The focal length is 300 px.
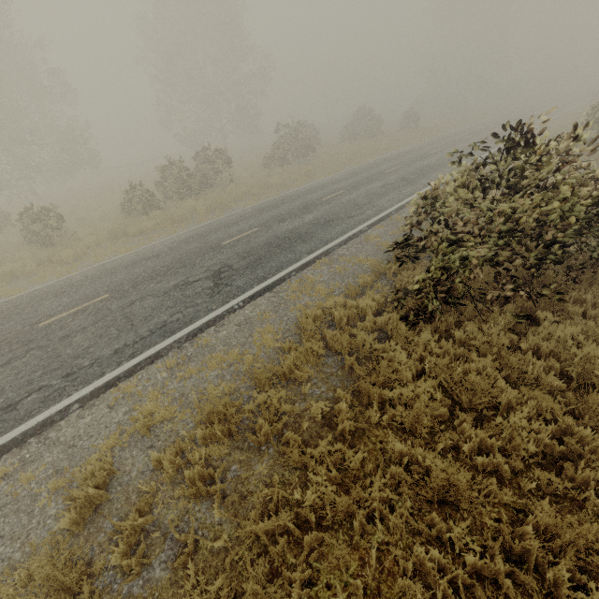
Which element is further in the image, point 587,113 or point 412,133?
point 412,133

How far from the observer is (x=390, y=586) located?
10.2ft

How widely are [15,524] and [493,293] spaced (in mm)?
8705

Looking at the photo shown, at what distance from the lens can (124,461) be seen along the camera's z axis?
14.8 ft

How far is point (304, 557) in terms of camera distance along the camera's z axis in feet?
10.9

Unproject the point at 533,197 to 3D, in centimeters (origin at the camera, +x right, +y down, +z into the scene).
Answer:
(350, -154, 449)

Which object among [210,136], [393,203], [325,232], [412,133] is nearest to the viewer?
[325,232]

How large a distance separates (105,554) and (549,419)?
18.7ft

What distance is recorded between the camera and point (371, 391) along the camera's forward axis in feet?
15.6

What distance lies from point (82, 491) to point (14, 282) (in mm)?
11932

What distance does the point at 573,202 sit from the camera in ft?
14.2

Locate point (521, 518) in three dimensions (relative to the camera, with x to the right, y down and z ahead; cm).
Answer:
(255, 251, 343)

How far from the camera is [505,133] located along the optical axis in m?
23.9

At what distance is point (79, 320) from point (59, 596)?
627 cm

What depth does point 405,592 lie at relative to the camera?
3043 mm

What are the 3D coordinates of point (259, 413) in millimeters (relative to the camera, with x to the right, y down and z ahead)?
(-655, 1873, 4934)

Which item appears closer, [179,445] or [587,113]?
[179,445]

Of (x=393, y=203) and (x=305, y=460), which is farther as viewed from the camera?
(x=393, y=203)

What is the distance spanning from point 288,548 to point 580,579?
9.50ft

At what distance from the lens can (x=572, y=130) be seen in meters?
4.39

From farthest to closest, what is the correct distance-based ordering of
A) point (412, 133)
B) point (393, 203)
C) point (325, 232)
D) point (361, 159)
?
1. point (412, 133)
2. point (361, 159)
3. point (393, 203)
4. point (325, 232)

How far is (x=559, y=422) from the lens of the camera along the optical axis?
398cm
